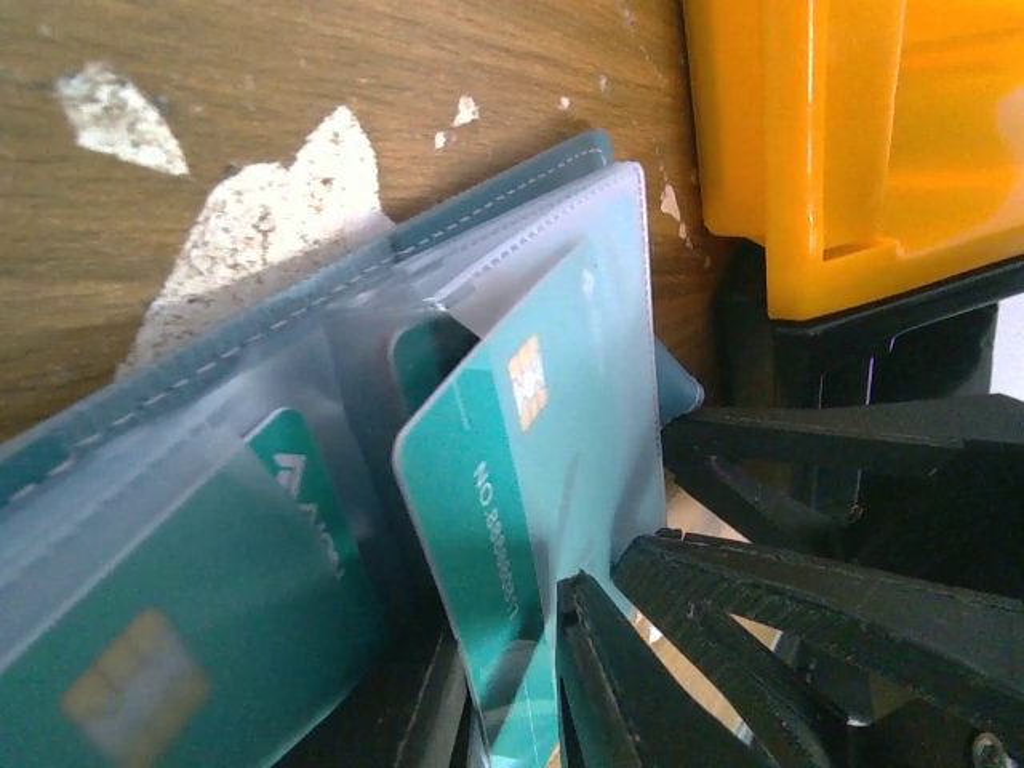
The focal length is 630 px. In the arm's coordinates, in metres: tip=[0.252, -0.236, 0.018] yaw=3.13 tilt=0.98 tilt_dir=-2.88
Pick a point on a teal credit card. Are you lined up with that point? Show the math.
Teal credit card: at (520, 480)
Going straight down, the gripper lands at: (514, 615)
Gap right in the picture ≈ -0.005 m
Gap up in the picture ≈ 0.024 m
Picture right, in the arm's axes = (cos(yaw), sin(yaw)) = (cos(3.13), sin(3.13)) = (-1.000, 0.012)
Picture up, in the arm's axes = (-sin(yaw), cos(yaw)) = (-0.012, -1.000)
Move = gap right × picture right + gap up × picture up = -0.005 × (-1.000, 0.012) + 0.024 × (-0.012, -1.000) = (0.005, -0.024) m
New position = tip + move = (0.252, -0.236) + (0.005, -0.024) = (0.257, -0.260) m
Length of the move = √(0.005² + (-0.024)²) = 0.025 m
Lined up (within 0.02 m)? 0.025 ≥ 0.02, so no
